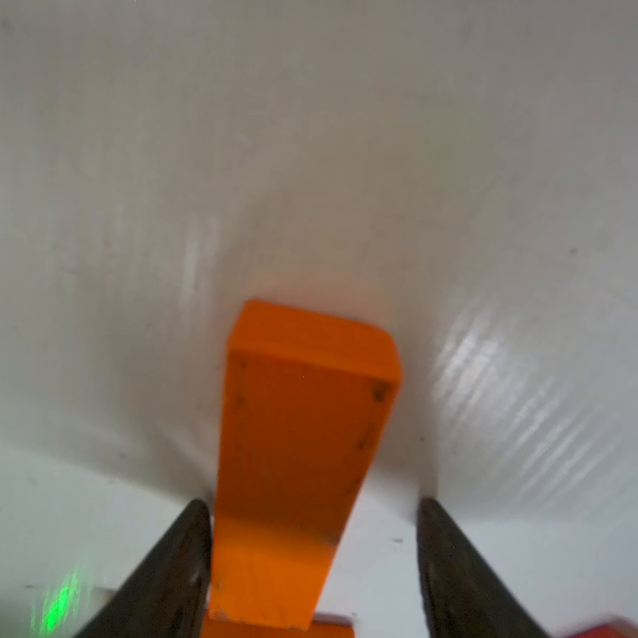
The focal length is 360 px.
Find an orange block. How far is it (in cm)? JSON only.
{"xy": [314, 368], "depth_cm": 5.8}
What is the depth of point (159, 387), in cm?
7.7
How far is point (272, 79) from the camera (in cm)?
4.9
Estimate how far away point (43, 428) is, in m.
0.09
